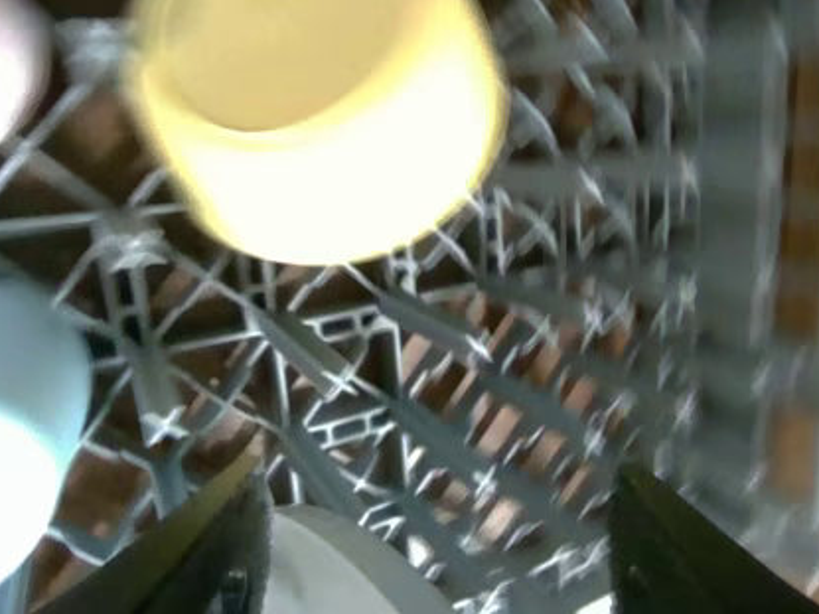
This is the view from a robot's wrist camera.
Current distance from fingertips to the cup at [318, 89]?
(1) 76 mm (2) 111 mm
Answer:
(2)
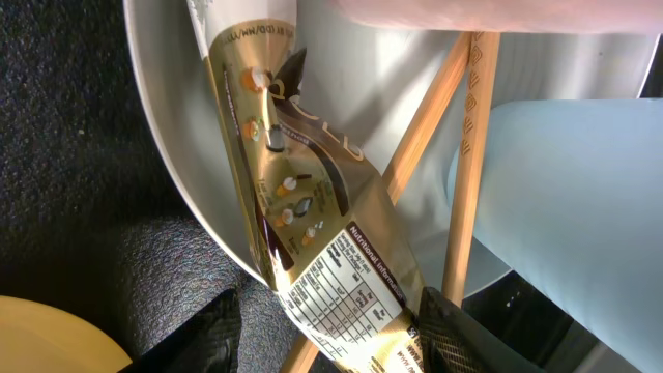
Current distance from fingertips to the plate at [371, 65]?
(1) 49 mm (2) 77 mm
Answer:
(2)
